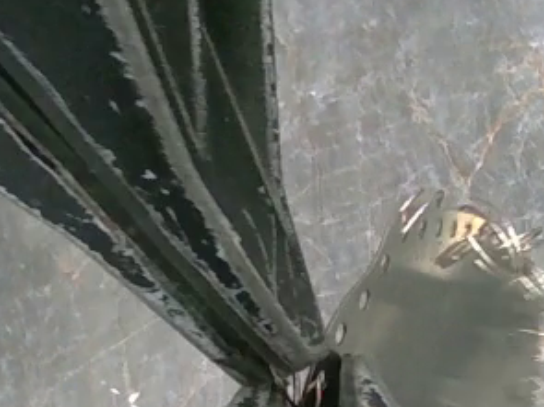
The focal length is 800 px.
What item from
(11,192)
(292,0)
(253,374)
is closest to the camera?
(11,192)

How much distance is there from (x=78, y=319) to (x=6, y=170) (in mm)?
498

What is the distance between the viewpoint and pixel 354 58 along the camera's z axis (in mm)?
542

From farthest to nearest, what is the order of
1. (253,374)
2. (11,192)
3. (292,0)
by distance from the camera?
(292,0)
(253,374)
(11,192)

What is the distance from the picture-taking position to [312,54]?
22.19 inches

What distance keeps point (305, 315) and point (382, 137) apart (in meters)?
0.40

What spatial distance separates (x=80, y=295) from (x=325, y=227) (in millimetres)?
198

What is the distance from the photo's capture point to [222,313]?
0.360 feet

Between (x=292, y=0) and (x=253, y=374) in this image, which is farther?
(x=292, y=0)

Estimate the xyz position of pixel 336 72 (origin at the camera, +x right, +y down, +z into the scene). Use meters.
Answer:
(0.044, -0.087, 0.546)

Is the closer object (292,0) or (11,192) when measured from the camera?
(11,192)

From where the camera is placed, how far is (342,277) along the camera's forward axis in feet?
1.56

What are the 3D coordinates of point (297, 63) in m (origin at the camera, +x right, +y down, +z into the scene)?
(0.019, -0.097, 0.567)

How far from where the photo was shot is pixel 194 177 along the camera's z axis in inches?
3.86

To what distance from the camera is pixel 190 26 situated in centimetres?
10.8

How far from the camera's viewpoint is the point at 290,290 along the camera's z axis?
0.12 metres

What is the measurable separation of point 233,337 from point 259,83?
0.132 feet

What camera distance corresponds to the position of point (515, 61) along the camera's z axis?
1.569 feet

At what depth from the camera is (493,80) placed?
48.1 cm

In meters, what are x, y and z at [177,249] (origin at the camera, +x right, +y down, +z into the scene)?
(-0.012, 0.006, 0.103)

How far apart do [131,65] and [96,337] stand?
19.42 inches

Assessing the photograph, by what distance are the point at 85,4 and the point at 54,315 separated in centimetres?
53.3
